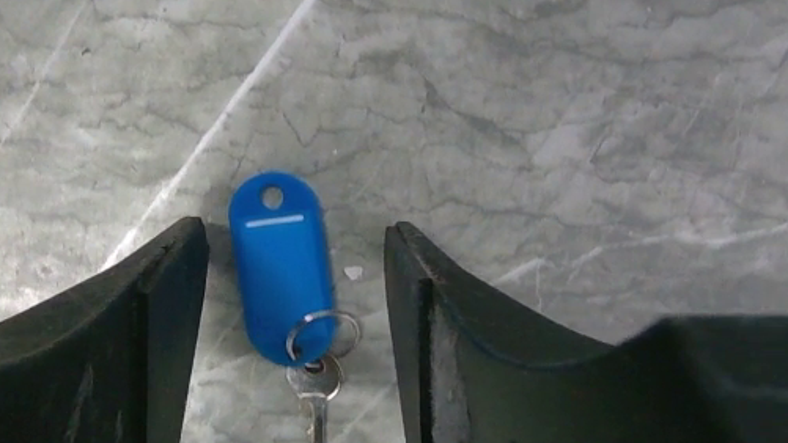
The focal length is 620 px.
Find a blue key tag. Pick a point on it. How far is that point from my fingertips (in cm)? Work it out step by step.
Where the fingertips would meet: at (305, 227), depth ≈ 14.9 cm
Blue key tag: at (280, 266), depth ≈ 14.9 cm
Forward = object depth − fingertip depth = 14.9 − 14.9 = 0.0 cm
Right of the fingertips ≈ -0.6 cm
Down from the fingertips ≈ 0.9 cm
Total distance = √(forward² + right² + down²) = √(0.0² + (-0.6)² + 0.9²) = 1.1 cm
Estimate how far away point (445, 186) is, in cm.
15.1
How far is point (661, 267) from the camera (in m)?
0.152
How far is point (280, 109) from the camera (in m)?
0.149
